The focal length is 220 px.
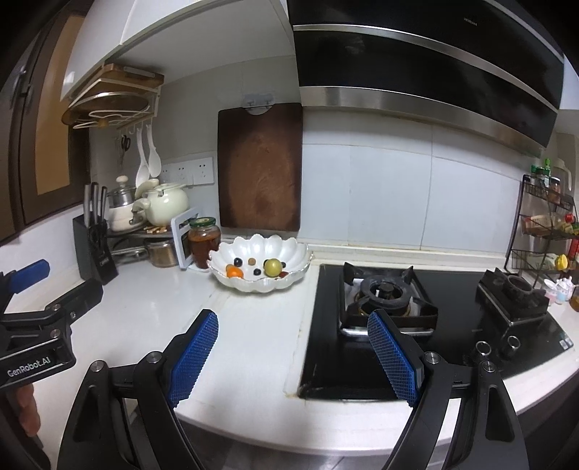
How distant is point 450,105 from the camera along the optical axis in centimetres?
37.6

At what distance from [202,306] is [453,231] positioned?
2.593ft

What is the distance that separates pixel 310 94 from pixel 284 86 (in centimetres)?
14.6

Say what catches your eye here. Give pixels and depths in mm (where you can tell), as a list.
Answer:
- black hob (434, 325): 362 mm
- wire rack (546, 231)

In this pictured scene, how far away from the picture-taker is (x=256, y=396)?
27.7 cm

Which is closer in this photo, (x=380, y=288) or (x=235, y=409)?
(x=235, y=409)

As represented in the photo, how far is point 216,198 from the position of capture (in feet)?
2.346

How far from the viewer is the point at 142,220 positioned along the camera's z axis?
643mm

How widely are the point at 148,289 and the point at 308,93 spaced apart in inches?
26.42

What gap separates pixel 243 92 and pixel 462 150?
71.7cm

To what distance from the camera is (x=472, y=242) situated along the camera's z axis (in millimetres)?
609

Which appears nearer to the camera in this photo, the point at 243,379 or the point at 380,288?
the point at 243,379

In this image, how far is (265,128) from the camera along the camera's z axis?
57.6cm

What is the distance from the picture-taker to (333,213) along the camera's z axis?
2.202 ft

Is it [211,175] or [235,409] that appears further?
[211,175]

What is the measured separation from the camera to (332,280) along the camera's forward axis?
58.8 centimetres

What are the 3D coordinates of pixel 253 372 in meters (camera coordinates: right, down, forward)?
(-0.064, 0.202, 0.319)

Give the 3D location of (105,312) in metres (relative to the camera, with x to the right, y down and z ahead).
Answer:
(-0.487, 0.166, 0.409)
